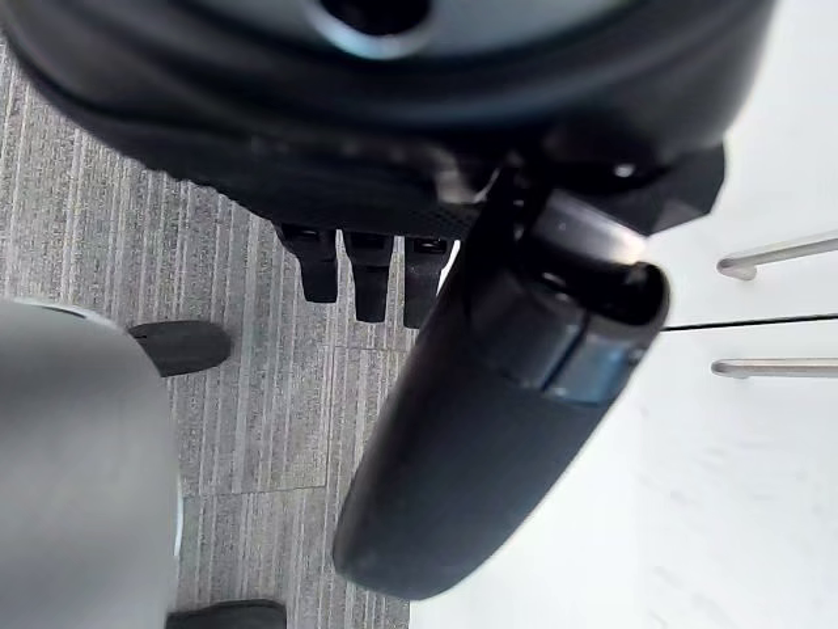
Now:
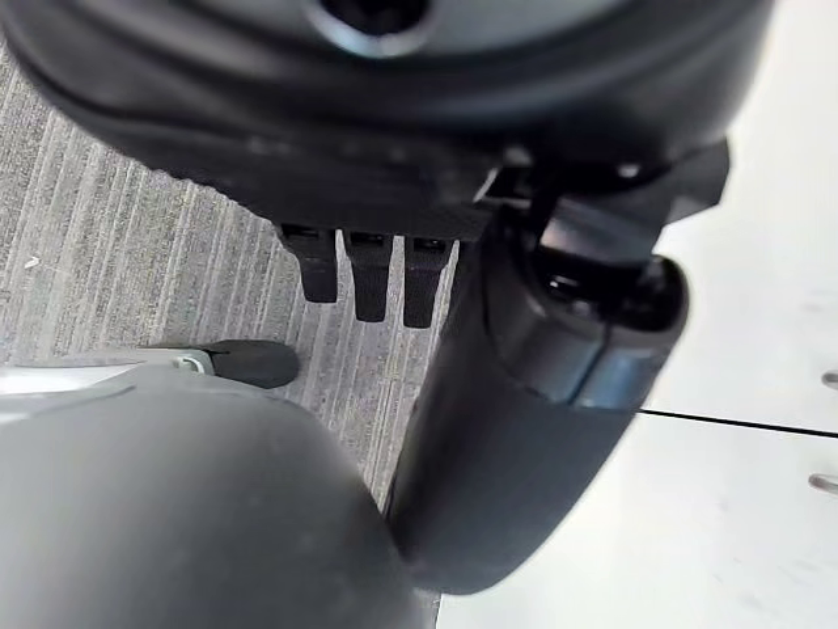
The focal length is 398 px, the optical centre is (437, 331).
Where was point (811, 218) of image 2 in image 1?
hidden
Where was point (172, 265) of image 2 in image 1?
[67, 249]
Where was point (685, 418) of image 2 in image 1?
hidden
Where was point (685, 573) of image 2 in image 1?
[616, 478]
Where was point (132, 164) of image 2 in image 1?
[7, 142]
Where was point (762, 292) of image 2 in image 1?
hidden
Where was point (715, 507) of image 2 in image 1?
[636, 411]
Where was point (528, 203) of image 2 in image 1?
on the gripper
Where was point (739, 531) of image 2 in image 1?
[658, 428]
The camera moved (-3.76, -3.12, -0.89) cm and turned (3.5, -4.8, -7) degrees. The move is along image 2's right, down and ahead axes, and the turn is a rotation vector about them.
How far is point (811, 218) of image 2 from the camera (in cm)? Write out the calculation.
Match in image 1: hidden, so can't triangulate
Depth by eye ≈ 26.0 cm
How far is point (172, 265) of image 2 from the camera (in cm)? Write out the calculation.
Match in image 1: (67, 249)
Lens distortion: small
Without the rotation = (67, 249) rotated by (-3.5, 4.8, 7) degrees = (139, 240)
Shift in x = 139 - 172 = -33 px
Pixels from centre = 139 - 437 = -298 px
Depth = (focal length * move right - pixels from centre * move ahead) / shift = (398 * (-3.76) - (-298) * (-0.89)) / (-33) = (-1496.48 - 265.22) / (-33) = -1761.7 / (-33) = 53.4 cm
